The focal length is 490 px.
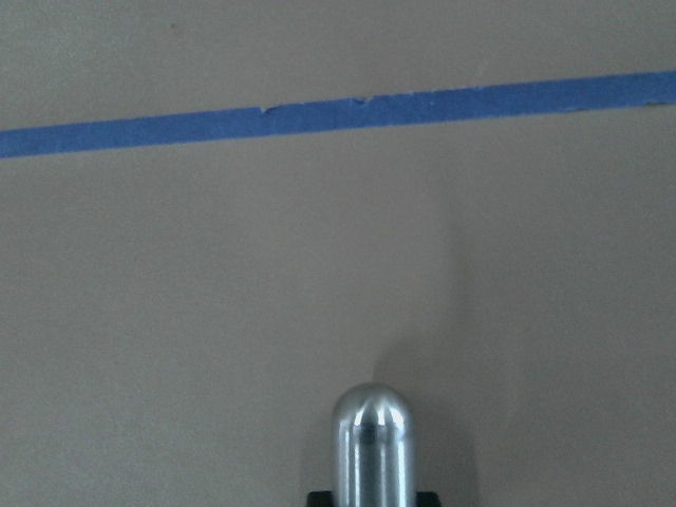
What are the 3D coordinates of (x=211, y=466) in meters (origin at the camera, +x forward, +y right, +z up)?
(0.174, -0.045, -0.074)

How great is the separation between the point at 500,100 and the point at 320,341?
3.79 inches

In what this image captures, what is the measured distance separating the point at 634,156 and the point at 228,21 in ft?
0.44

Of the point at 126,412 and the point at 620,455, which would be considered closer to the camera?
the point at 620,455

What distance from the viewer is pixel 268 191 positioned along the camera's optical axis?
165 mm

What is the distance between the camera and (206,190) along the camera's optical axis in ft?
0.55

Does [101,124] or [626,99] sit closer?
[626,99]

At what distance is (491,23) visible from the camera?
151 millimetres

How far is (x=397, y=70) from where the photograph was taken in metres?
0.16

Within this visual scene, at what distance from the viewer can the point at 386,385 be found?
0.525 ft

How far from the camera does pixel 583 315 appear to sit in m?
0.15

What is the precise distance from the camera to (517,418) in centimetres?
15.8

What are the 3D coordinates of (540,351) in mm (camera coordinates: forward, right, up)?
(156, 64, -30)

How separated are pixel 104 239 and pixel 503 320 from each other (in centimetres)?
13.9

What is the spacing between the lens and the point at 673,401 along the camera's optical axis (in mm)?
151

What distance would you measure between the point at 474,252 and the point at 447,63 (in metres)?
0.06

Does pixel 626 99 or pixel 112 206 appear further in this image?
pixel 112 206

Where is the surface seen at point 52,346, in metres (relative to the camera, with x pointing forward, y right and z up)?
(0.180, -0.105, -0.033)

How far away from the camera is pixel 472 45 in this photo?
0.15 metres

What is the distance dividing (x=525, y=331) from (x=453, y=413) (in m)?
0.04

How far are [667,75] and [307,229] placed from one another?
11.9 cm
